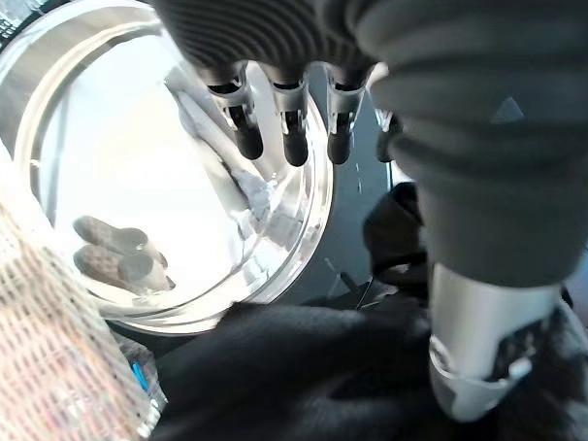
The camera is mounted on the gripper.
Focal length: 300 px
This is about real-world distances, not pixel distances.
The distance of point [574, 381] from point [374, 89] is about one hundred eight millimetres.
From point [494, 327] to point [96, 423] it is two hundred millimetres.
From the camera's viewpoint, the farther of point [332, 50] and point [96, 423] is point [96, 423].
distance from point [381, 212] to point [450, 145] is roughly one hundred twenty-nine millimetres
The range from the camera to point [381, 212] is one hundred eighty-one millimetres.
